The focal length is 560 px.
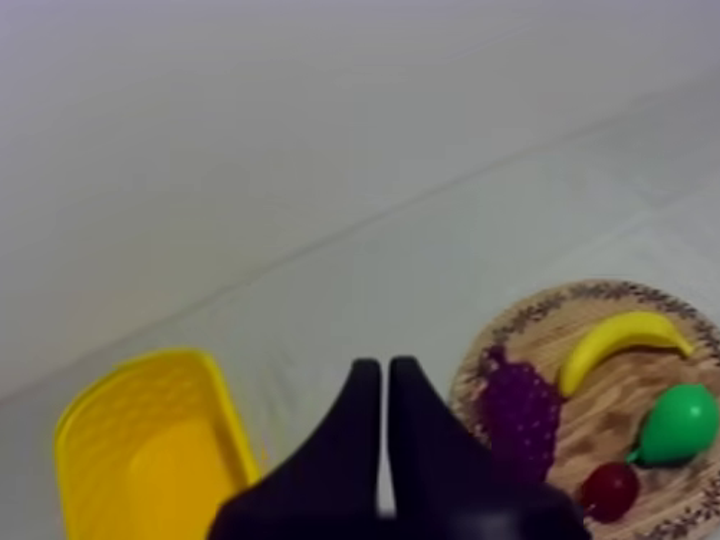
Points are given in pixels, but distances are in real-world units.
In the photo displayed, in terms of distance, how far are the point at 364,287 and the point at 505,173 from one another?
28.0 centimetres

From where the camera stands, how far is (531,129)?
2.568 feet

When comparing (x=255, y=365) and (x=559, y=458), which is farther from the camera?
(x=255, y=365)

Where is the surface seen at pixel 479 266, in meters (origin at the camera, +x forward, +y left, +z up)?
(0.675, -0.146, 0.004)

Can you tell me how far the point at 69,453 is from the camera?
473 millimetres

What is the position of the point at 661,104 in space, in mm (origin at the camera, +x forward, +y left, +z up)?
(841, -528, 294)

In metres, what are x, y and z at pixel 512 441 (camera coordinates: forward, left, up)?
(0.470, -0.136, -0.154)

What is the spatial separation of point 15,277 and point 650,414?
2.338 ft

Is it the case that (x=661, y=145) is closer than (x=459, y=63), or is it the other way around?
(x=459, y=63)

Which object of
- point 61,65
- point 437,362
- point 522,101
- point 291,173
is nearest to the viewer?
point 61,65

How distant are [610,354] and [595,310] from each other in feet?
0.19

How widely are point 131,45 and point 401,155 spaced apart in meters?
0.37

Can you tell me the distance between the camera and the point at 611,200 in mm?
706

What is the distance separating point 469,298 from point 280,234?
25.2 centimetres

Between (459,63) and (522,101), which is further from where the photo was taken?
(522,101)

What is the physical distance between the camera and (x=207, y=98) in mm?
570

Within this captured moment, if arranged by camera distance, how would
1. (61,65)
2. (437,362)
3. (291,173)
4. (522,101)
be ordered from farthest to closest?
(522,101) > (291,173) > (437,362) > (61,65)

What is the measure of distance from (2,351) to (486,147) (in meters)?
0.73

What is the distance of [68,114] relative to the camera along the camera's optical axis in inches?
20.11

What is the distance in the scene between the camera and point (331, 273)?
712mm

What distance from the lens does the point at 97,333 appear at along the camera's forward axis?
0.67 meters

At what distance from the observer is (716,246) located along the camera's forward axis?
0.61m

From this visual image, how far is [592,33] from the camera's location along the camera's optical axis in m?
0.72
